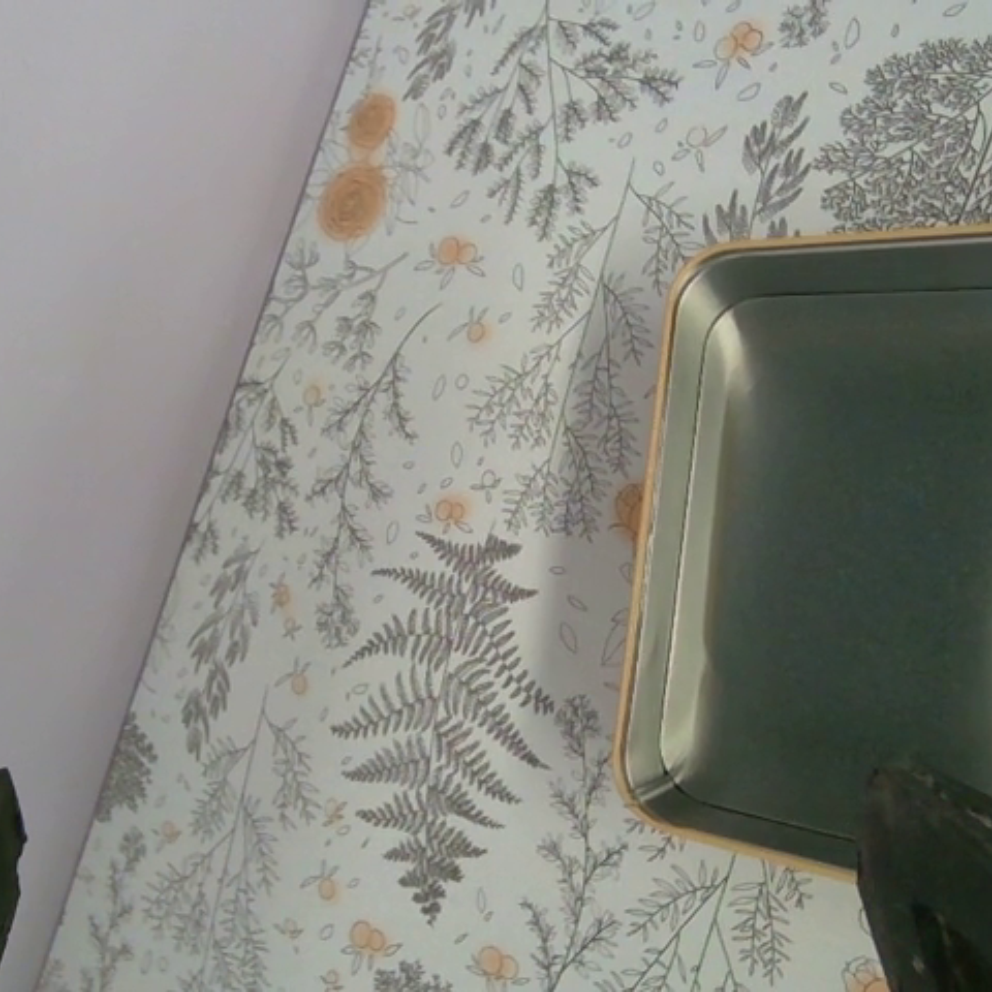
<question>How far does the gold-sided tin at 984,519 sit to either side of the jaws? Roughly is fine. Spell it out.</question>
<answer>right eighteen centimetres</answer>
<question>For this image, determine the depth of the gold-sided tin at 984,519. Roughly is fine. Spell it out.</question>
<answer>twenty-eight centimetres</answer>
